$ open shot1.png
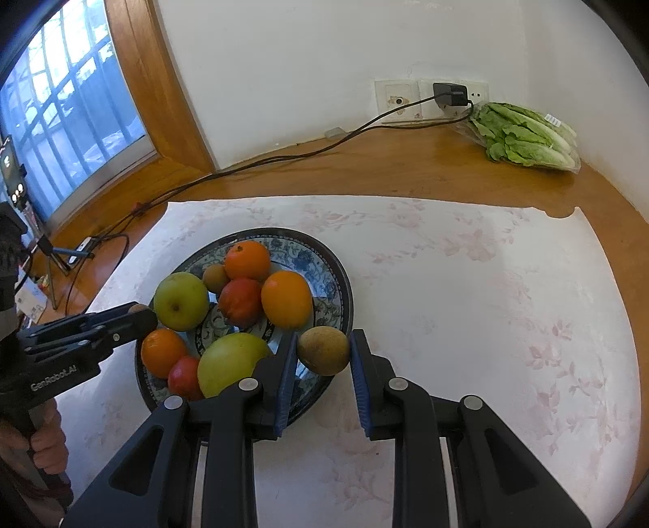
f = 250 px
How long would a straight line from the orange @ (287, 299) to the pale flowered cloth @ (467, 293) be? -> Approx. 0.120 m
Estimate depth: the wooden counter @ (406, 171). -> Approx. 0.286 m
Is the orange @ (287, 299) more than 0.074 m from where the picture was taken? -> Yep
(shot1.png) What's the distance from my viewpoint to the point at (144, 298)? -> Approx. 0.218 m
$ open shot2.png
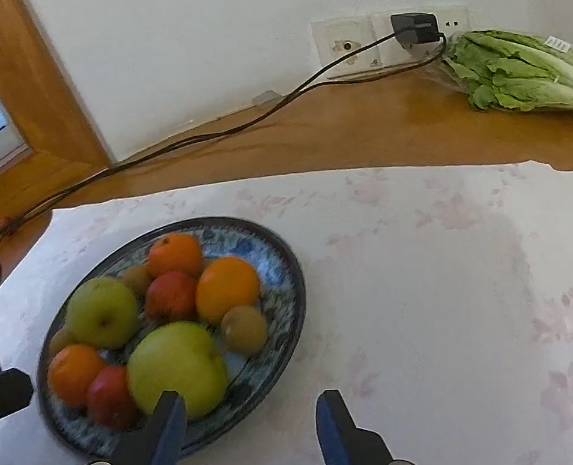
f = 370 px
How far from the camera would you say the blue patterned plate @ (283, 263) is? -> Approx. 0.207 m
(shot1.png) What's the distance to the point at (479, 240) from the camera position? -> Approx. 0.180 m
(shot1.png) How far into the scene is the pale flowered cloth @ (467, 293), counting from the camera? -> Approx. 0.153 m
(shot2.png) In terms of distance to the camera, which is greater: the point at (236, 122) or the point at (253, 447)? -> The point at (236, 122)
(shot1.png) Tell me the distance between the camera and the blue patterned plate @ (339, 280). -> Approx. 0.162 m
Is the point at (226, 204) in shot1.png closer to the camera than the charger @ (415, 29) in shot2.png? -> Yep
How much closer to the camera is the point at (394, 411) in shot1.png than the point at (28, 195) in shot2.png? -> 0.390 m
